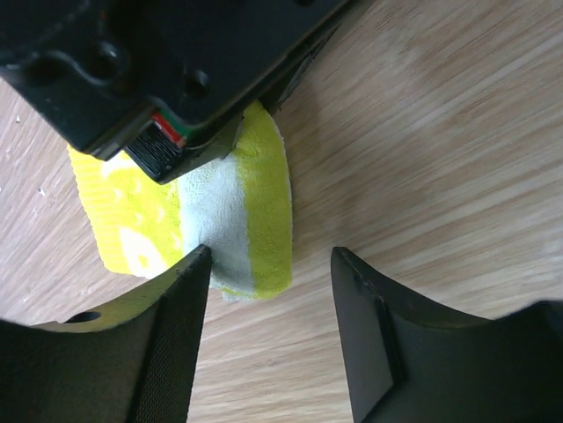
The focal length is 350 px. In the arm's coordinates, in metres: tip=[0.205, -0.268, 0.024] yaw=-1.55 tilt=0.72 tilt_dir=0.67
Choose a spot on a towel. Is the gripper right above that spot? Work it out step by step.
Towel: pixel (230, 206)
Where the gripper would land: (274, 255)
Offset right in the picture: about -0.011 m
Offset up in the picture: about 0.024 m
Picture right, in the arm's axes = (cos(yaw), sin(yaw)) = (cos(-1.55), sin(-1.55)) = (0.021, -1.000)
Picture up, in the arm's axes = (-sin(yaw), cos(yaw)) = (1.000, 0.021)
Move = offset right * picture right + offset up * picture up = -0.011 * (0.021, -1.000) + 0.024 * (1.000, 0.021) = (0.024, 0.012) m
Goal = tip + move = (0.205, -0.268) + (0.024, 0.012) = (0.229, -0.256) m
Distance to move = sqrt(0.024^2 + 0.012^2) = 0.027 m
Lined up (within 0.02 m)? 0.027 >= 0.02, so no
